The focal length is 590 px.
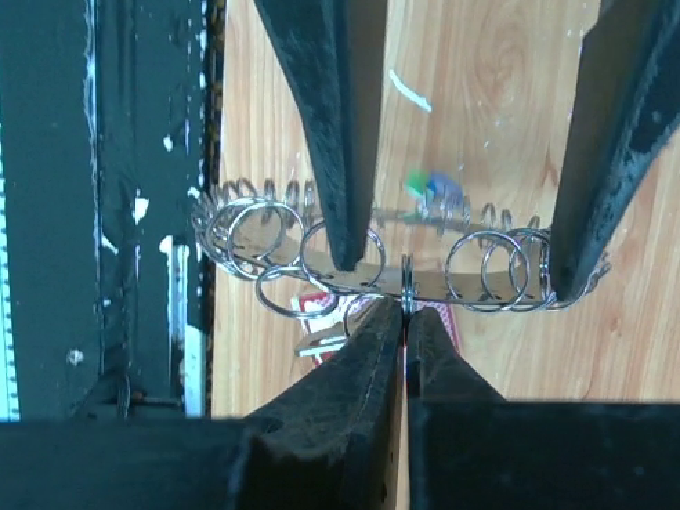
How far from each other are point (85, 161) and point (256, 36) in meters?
0.127

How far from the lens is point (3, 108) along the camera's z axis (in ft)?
1.231

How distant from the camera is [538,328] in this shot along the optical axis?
37.8cm

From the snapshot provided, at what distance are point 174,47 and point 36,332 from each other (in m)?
0.198

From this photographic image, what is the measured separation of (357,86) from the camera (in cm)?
9.7

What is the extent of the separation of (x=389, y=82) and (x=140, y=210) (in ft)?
0.561

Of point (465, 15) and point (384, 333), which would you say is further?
point (465, 15)

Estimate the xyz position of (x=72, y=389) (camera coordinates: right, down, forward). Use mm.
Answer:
(-168, 85, 410)

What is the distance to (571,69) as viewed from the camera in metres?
0.340

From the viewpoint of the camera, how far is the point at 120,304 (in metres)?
0.398

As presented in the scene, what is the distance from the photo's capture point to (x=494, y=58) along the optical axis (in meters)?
0.344

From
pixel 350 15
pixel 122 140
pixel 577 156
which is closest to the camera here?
pixel 350 15

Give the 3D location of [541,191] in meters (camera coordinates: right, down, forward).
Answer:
(0.126, -0.040, 0.358)

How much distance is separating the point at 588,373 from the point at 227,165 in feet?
0.888

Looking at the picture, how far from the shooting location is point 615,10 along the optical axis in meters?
0.095

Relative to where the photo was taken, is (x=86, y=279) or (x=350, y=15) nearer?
(x=350, y=15)

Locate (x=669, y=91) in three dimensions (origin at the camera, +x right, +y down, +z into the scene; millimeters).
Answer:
(48, -24, 79)

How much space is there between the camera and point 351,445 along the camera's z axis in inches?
2.59

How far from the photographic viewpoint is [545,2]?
33.3 centimetres

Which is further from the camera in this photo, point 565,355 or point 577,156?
point 565,355

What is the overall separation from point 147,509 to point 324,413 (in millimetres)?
50

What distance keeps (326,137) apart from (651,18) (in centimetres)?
5.2

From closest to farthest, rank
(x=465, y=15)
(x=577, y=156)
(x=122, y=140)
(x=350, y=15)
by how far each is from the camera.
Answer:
(x=350, y=15)
(x=577, y=156)
(x=465, y=15)
(x=122, y=140)
